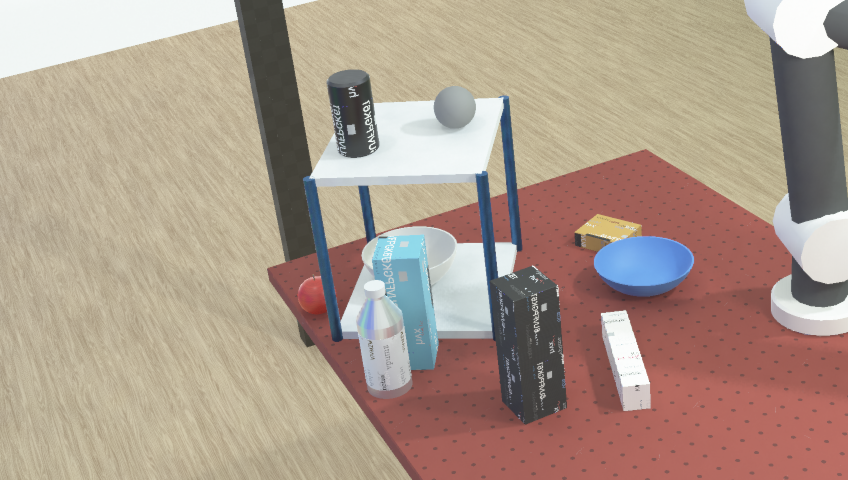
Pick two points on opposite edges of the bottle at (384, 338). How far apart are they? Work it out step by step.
True span ≈ 6.5 cm
Endpoints: (360, 343), (405, 335)
Span in the image = √((405 − 360)² + (343 − 335)²) = 46 px
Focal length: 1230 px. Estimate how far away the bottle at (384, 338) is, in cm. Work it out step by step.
Depth = focal length × true span / span in the image = 1230 × 6.5 / 46 = 173.8 cm
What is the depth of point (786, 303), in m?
1.855
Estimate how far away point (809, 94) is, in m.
1.668
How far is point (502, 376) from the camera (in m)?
1.749
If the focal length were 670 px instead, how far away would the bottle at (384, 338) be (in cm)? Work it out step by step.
Depth = focal length × true span / span in the image = 670 × 6.5 / 46 = 94.7 cm
